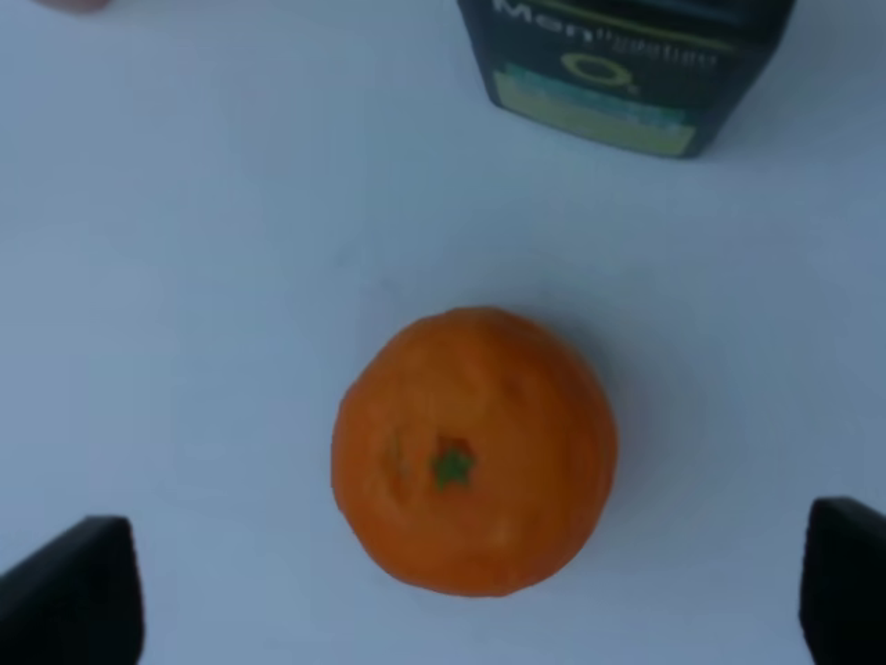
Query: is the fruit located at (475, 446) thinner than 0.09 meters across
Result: yes
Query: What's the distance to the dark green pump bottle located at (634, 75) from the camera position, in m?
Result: 0.17 meters.
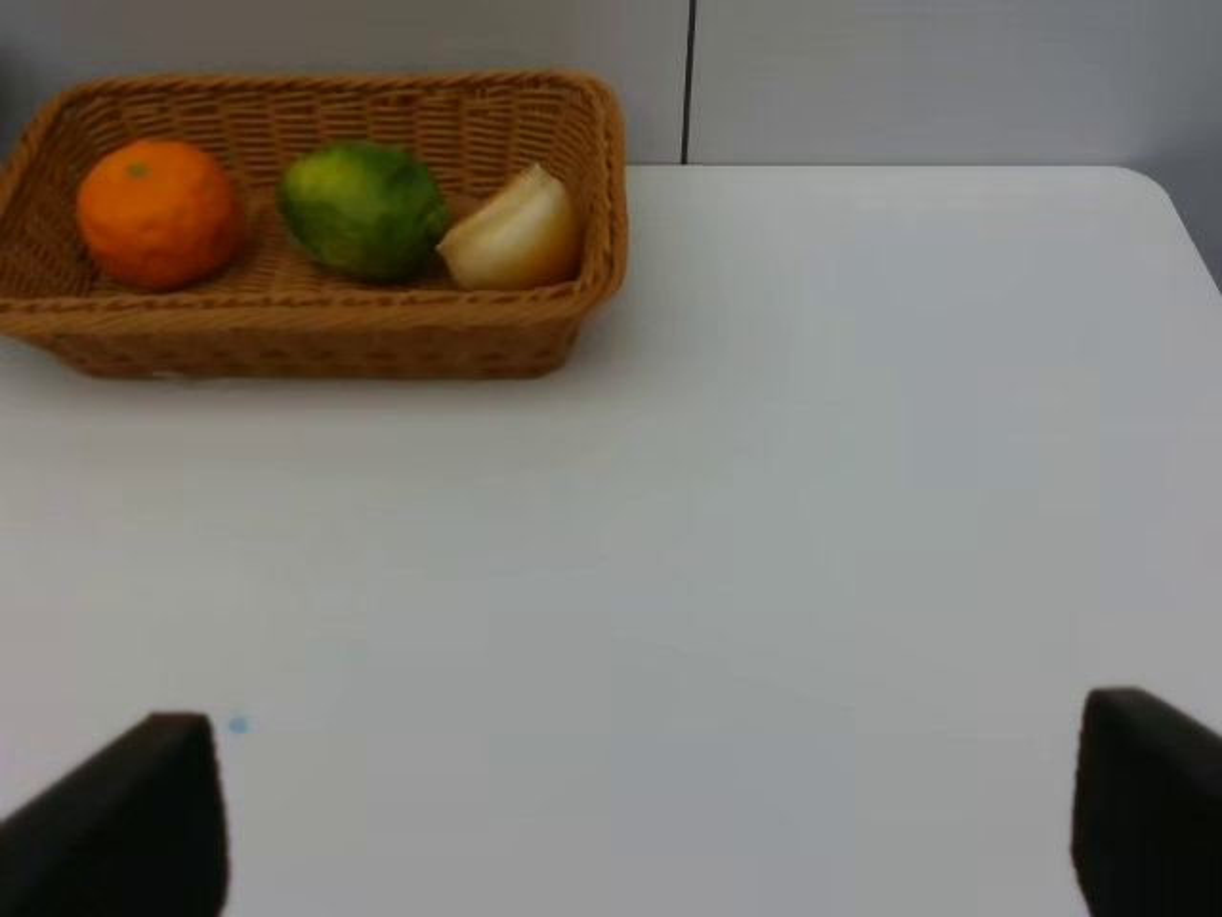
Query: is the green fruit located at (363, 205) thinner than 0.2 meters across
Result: yes
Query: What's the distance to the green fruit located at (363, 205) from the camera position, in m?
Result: 0.53 meters.
